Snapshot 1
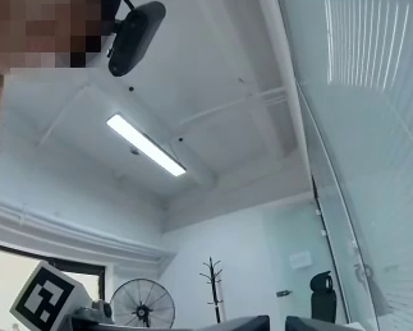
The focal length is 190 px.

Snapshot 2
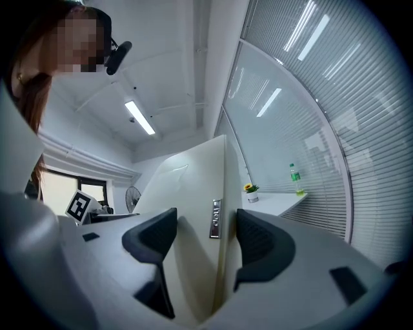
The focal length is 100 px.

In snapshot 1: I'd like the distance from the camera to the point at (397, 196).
0.8 feet
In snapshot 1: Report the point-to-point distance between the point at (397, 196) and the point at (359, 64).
1.0 feet
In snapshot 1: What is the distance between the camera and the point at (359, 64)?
1.1 feet
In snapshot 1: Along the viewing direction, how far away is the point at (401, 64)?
0.6 feet
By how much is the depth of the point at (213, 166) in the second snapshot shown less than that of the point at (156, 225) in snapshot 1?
11.9 feet
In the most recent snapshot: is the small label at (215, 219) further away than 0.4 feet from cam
no
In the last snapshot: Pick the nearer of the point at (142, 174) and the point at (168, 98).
the point at (168, 98)
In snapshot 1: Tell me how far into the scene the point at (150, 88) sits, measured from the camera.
8.2 feet
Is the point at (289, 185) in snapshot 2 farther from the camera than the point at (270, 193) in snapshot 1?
no
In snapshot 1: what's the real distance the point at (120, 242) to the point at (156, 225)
3.8 feet
